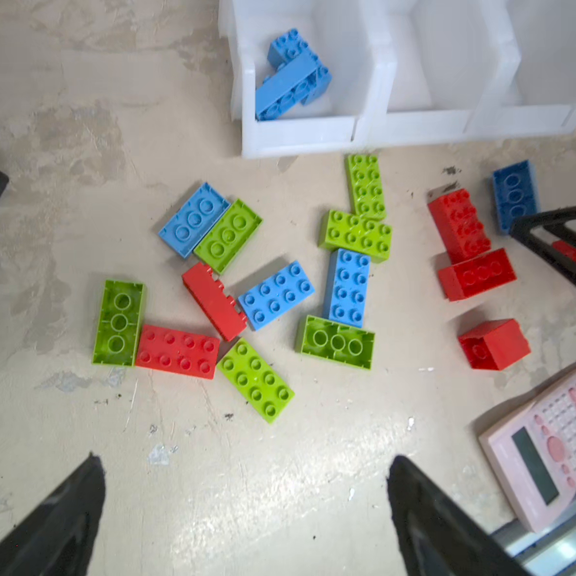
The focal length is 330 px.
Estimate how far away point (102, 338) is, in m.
0.263
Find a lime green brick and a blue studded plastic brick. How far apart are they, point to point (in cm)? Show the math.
Lime green brick: pixel (242, 364), depth ≈ 27.3 cm
Blue studded plastic brick: pixel (285, 289), depth ≈ 28.9 cm
Gap across the image ≈ 6.9 cm
Depth gap = 28.9 − 27.3 = 1.6 cm
Total distance = √(gap across the image² + depth gap²) = √(6.9² + 1.6²) = 7.1 cm
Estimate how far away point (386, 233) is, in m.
0.312
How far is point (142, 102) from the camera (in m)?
0.322
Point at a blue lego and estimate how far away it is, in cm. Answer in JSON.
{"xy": [513, 179], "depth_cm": 34.2}
